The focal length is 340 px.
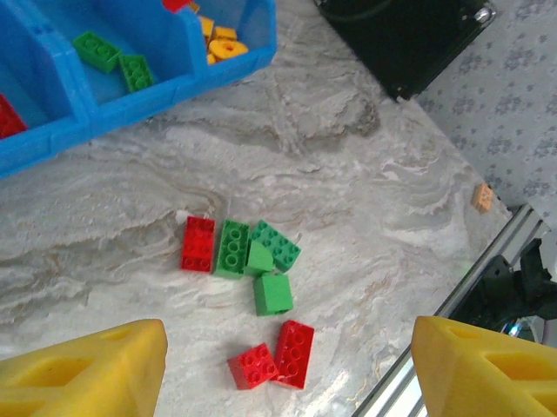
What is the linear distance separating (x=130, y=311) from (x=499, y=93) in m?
0.773

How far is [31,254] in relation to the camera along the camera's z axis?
0.322 meters

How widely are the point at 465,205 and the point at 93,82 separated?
0.638 metres

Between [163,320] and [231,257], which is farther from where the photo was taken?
[231,257]

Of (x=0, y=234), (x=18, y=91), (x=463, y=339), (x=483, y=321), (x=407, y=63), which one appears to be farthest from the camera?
(x=407, y=63)

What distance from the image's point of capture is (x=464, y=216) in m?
0.620

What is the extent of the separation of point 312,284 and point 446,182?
0.380 meters

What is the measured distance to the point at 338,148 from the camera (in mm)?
567

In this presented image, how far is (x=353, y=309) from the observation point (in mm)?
437

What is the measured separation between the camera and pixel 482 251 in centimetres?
59.8

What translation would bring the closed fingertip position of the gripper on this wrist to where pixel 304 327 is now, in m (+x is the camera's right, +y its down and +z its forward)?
(0.022, 0.095, 0.283)

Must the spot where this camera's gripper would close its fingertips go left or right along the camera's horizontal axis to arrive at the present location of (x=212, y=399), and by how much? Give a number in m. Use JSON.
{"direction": "left", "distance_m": 0.069}

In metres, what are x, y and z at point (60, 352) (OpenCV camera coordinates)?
(-0.047, 0.030, 0.071)

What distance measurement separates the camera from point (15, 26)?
31.5 centimetres

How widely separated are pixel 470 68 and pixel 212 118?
57.1cm

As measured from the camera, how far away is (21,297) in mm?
304

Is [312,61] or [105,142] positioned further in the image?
[312,61]

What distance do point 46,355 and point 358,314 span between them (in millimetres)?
407

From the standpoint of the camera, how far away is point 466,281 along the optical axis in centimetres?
54.4

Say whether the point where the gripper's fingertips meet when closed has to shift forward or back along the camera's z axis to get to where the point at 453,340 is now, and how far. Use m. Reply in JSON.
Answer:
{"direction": "back", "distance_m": 0.019}

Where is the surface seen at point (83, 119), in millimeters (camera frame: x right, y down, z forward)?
(-202, -91, 343)

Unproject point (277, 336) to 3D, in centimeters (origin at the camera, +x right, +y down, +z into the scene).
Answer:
(-0.6, 14.3, 38.1)

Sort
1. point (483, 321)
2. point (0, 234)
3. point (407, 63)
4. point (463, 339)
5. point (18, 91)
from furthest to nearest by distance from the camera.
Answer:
point (407, 63)
point (483, 321)
point (18, 91)
point (0, 234)
point (463, 339)

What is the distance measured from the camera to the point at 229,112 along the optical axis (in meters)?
0.506

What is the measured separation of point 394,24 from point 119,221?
0.591 metres

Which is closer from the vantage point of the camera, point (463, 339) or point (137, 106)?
point (463, 339)

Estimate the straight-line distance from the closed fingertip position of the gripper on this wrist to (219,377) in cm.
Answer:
28.7
